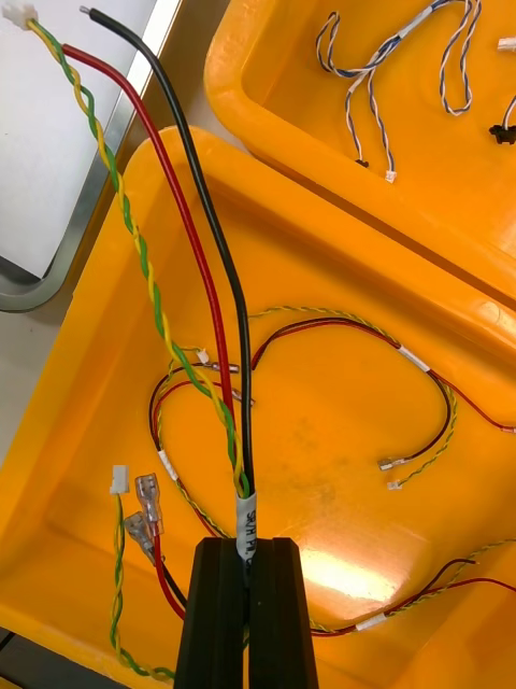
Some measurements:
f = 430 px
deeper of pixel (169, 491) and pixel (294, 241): pixel (169, 491)
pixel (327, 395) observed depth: 27.3 centimetres
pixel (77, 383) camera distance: 22.3 centimetres
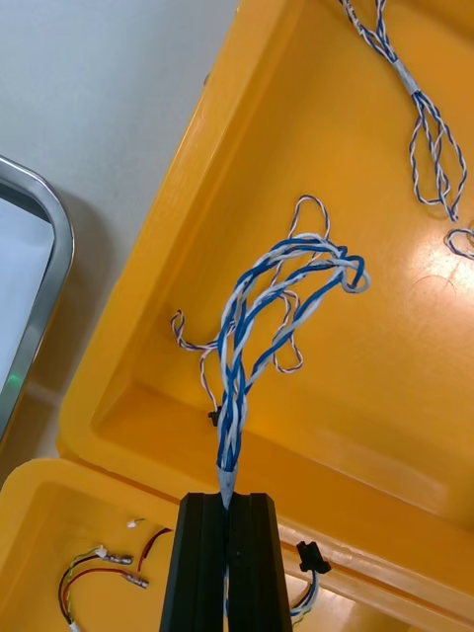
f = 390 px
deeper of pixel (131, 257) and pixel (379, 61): pixel (379, 61)
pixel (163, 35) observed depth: 21.0 centimetres
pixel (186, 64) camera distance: 21.4 centimetres
